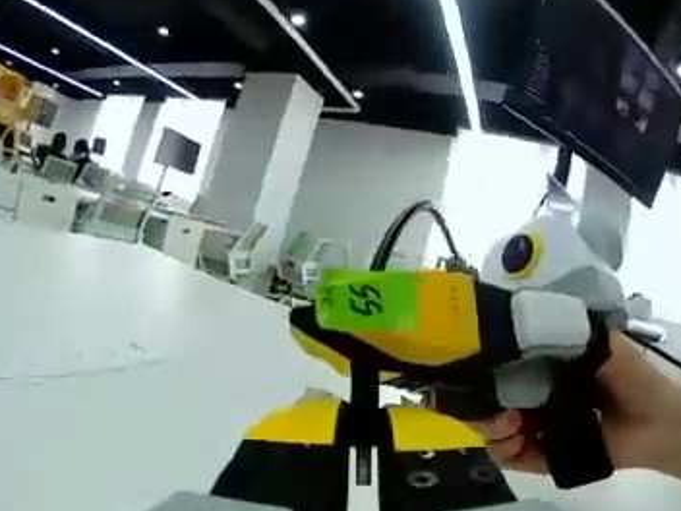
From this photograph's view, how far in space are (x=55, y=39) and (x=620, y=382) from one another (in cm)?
727.4

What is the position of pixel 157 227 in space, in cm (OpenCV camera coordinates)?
(-133.3, -17.5, 276.0)

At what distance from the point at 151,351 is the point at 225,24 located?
4380mm

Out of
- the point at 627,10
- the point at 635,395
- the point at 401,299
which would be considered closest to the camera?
the point at 401,299

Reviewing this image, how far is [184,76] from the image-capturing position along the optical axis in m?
5.283

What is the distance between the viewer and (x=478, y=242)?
4.655m

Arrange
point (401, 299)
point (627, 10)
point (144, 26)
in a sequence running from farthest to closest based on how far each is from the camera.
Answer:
point (144, 26) → point (627, 10) → point (401, 299)

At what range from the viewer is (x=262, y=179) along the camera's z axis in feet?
13.917

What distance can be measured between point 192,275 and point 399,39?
11.197 feet

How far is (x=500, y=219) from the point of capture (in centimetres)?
458.7

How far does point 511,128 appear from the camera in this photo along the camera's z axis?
450.1 centimetres

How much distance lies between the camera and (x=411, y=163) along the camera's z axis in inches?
203.32

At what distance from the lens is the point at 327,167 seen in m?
5.609

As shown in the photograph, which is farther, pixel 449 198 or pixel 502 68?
pixel 449 198

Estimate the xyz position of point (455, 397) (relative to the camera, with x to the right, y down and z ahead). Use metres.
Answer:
(0.046, 0.059, 0.156)

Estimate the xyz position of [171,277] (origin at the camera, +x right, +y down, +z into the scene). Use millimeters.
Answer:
(-341, 52, 774)

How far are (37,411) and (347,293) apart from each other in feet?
0.785

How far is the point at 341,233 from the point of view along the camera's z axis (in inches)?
213.00

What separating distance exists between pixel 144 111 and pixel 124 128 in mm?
463

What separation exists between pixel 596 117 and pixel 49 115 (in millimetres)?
5702

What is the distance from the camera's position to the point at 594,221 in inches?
8.11

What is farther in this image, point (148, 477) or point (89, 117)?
point (89, 117)

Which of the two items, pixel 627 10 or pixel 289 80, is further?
pixel 289 80
